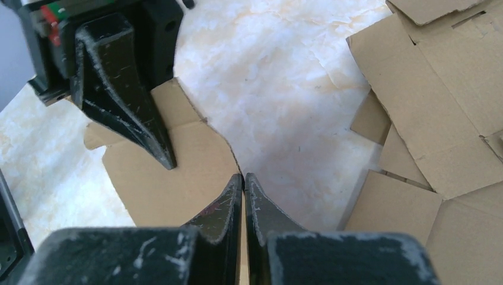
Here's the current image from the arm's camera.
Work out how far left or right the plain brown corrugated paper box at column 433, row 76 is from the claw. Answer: right by 17.8 centimeters
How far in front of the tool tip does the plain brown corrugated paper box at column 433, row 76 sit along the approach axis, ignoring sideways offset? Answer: 12.4 centimeters
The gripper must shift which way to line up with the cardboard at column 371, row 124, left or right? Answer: right
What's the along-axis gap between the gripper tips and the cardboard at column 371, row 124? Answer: 10.9 centimeters
